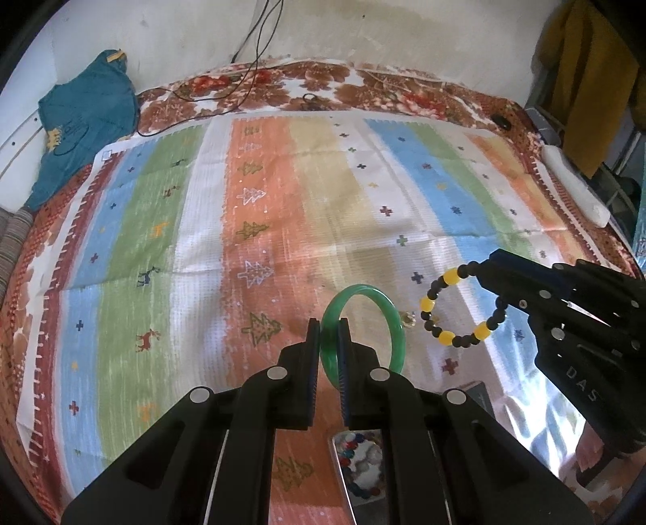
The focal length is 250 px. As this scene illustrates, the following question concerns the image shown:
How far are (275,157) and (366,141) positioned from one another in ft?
0.65

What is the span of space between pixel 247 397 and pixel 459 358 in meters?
0.26

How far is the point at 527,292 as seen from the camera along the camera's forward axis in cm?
9.4

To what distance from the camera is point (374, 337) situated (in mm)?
254

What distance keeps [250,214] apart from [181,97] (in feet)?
1.92

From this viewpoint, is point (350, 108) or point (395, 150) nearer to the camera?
point (395, 150)

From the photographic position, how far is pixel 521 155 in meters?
0.59

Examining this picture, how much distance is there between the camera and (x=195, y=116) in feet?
1.60

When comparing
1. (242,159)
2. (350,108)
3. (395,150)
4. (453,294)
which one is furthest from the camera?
(350,108)

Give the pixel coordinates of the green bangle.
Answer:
[359, 323]

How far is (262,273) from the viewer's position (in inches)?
11.04

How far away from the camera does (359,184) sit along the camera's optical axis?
0.38 metres

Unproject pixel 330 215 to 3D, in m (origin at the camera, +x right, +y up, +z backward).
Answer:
(0.005, 0.071, -0.337)

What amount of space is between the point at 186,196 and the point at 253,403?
14.28 inches

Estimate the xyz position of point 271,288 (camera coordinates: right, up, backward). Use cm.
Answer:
(-6.3, -2.4, -27.2)

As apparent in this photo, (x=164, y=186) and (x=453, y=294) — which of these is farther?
(x=164, y=186)

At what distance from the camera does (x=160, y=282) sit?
251mm

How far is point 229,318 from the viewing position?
24.4 cm
